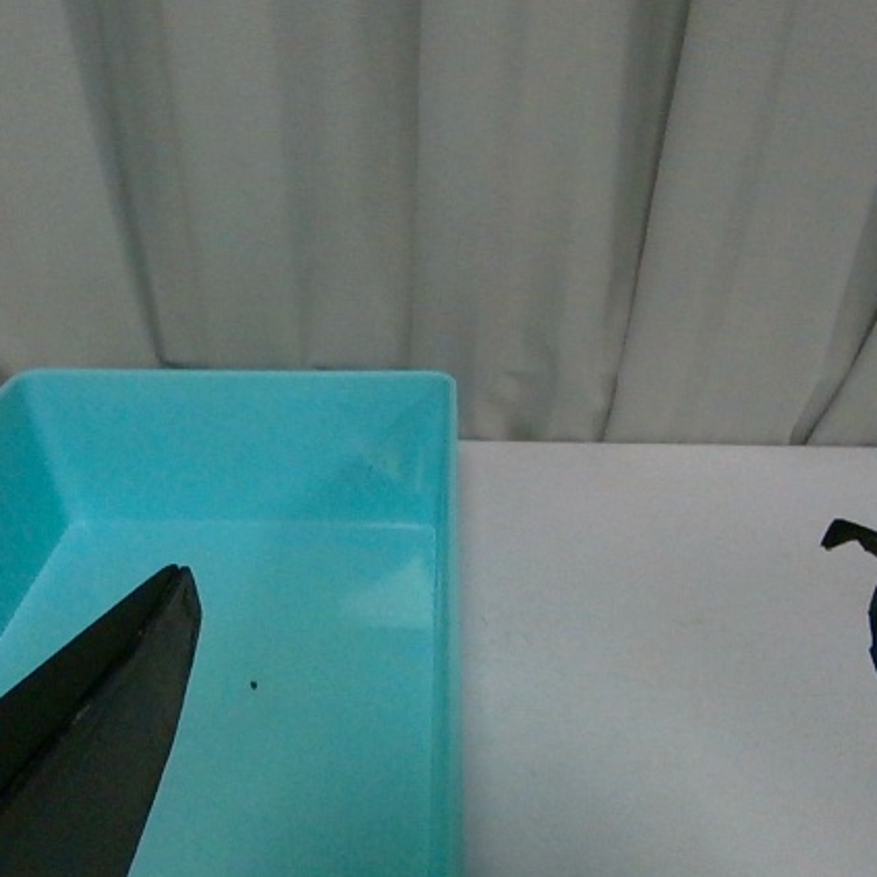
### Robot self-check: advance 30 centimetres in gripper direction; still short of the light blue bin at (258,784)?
no

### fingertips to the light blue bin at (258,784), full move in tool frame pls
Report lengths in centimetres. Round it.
left 9 centimetres, then down 25 centimetres, then forward 15 centimetres

